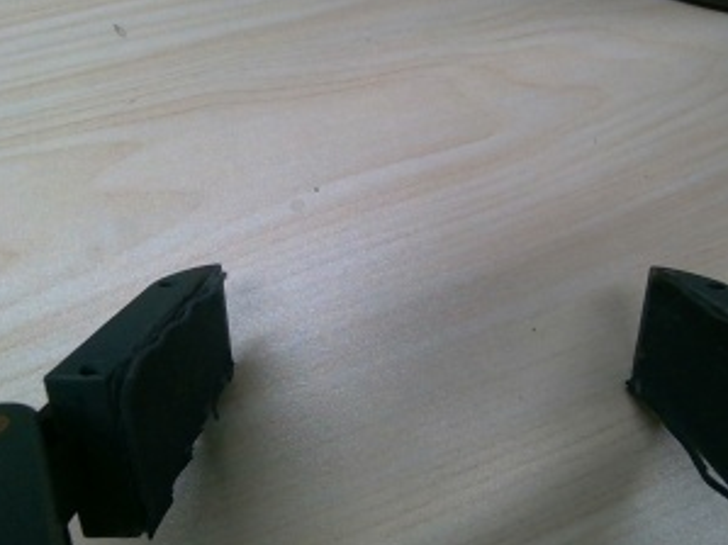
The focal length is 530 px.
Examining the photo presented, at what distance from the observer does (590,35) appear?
0.151 m

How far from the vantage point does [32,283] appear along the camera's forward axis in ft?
0.400

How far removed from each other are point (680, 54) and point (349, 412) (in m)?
0.136

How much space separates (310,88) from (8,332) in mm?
93

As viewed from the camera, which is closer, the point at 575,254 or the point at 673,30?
the point at 575,254

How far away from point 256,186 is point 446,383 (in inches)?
2.60

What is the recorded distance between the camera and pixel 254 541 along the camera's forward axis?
0.096 meters

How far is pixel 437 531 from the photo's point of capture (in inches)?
3.72

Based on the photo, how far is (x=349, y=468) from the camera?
0.100m

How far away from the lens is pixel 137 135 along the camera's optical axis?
0.461 feet

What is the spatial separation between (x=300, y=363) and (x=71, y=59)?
0.380ft

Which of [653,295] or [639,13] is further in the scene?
[639,13]

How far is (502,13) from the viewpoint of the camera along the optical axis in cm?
15.6

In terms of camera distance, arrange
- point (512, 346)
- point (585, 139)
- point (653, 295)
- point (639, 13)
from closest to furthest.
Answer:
point (653, 295)
point (512, 346)
point (585, 139)
point (639, 13)

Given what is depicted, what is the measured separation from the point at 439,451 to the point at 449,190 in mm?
61

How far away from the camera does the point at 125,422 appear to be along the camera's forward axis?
63 mm

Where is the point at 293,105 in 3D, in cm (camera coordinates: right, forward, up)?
(-1.9, 14.3, 4.5)

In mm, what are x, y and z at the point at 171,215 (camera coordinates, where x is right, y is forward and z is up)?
(-46, 129, 14)

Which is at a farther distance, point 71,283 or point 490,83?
point 490,83

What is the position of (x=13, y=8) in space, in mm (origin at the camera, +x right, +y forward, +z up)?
(-107, 166, 81)

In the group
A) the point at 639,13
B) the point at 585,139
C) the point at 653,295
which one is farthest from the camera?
the point at 639,13

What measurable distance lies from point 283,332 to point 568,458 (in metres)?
0.062

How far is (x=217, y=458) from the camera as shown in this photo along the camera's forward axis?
0.103 m
